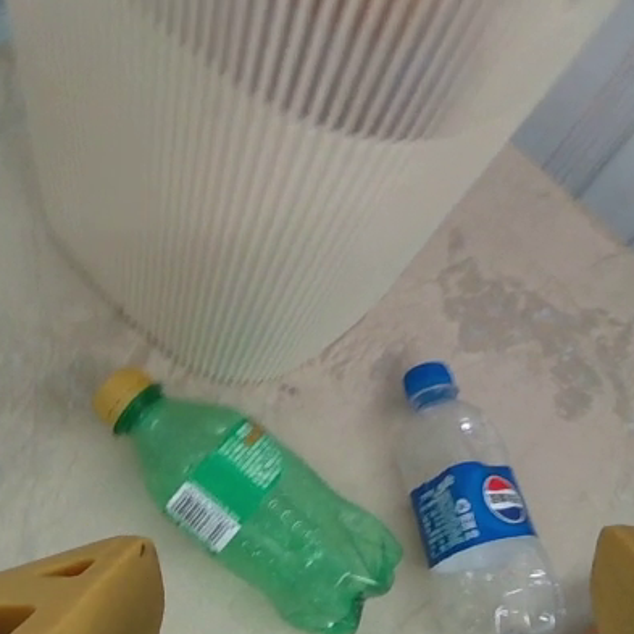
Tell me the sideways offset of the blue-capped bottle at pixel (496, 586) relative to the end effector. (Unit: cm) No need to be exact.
Right: 6 centimetres.
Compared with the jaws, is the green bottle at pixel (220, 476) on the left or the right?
Left.
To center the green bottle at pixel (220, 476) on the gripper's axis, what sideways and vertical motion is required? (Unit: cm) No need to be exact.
Left: 6 centimetres, down: 10 centimetres.
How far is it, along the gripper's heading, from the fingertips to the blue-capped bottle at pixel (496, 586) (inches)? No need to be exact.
6 inches.
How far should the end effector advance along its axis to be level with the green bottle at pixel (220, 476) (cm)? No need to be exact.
15 centimetres.
